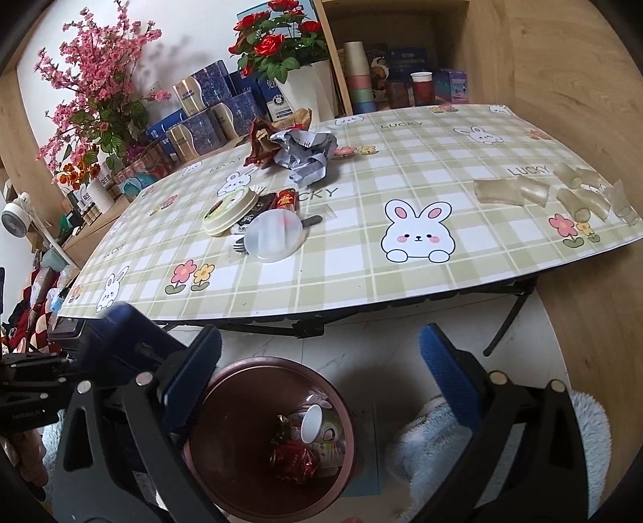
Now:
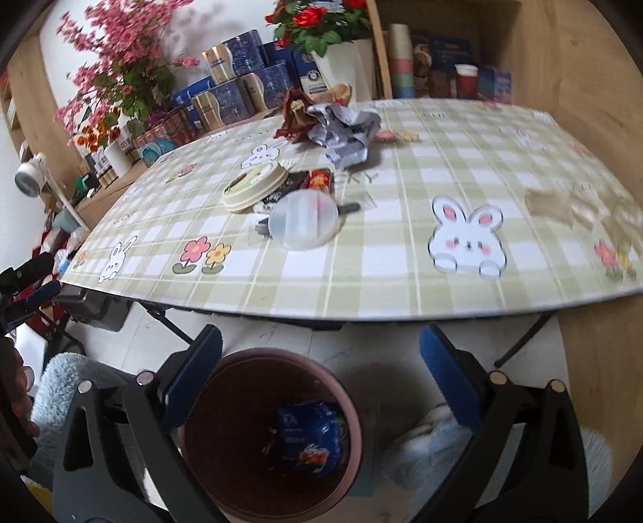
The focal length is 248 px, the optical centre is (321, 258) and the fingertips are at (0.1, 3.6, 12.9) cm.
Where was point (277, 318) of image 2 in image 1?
[258, 321]
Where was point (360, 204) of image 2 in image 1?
[322, 216]
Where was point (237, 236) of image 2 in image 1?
[219, 256]
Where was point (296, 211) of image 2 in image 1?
[267, 229]
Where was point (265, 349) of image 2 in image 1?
[261, 359]
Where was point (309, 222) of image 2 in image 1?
[278, 236]
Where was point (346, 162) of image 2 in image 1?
[308, 181]
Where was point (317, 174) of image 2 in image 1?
[284, 194]
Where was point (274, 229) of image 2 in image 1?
[249, 247]
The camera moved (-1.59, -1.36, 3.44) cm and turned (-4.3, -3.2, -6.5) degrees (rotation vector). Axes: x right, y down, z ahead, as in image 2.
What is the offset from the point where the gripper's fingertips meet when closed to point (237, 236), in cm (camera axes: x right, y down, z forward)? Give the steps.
In image 1: (219, 256)
Lens distortion: small
With the camera's turn undone = (219, 256) rotated by (4.3, 3.2, 6.5) degrees = (236, 227)
Shift in y = 227 - 236 = -9 px, too small to triangulate
Depth ≈ 25.3 cm
Right of the camera ≈ -8.9 cm
Down from the camera ≈ -2.3 cm
From the fingertips = (right, down, depth) - fingertips = (-8.9, -2.3, 25.3) - (0.1, 3.6, 12.9) = (-9.0, -5.9, 12.4) cm
Is that point where the fingertips would close? no
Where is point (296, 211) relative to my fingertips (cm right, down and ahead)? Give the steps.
In image 1: (267, 229)
Lens distortion: too large to triangulate
Depth ≈ 22.9 cm
Right of the camera = (x - centre x) · depth / focal length = (296 - 321) · 22.9 / 248 = -2.3 cm
Down from the camera = (y - centre y) · depth / focal length = (211 - 258) · 22.9 / 248 = -4.3 cm
From the fingertips = (right, down, depth) - fingertips = (-2.3, -4.3, 22.9) - (0.1, 3.6, 12.9) = (-2.4, -7.9, 10.0) cm
Is that point where the fingertips would close? no
